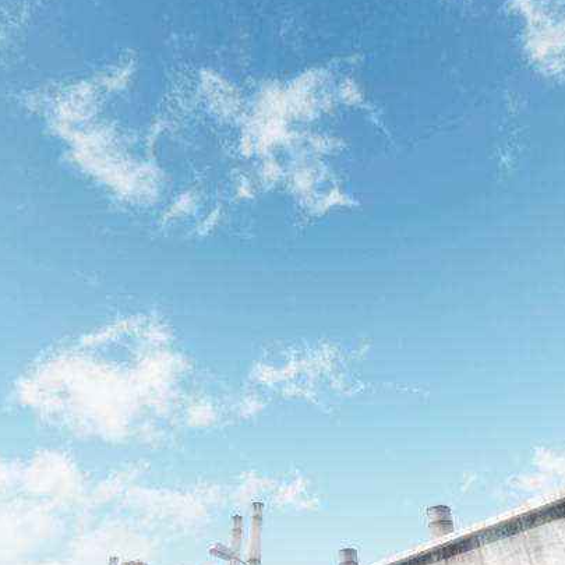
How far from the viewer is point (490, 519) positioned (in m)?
13.2

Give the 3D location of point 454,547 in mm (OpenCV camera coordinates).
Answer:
(6080, 9343, 14332)

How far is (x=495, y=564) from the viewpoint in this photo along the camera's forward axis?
12792mm

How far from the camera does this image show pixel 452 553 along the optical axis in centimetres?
1429

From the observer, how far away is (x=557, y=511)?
11872mm

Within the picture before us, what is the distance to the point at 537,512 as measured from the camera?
12343 mm

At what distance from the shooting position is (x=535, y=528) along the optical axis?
12.2m

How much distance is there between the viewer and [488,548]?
13.2 metres

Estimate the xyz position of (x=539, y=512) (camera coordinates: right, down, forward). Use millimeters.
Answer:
(7902, 7086, 12310)

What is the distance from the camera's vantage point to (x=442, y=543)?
14.3 metres

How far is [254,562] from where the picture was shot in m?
64.3
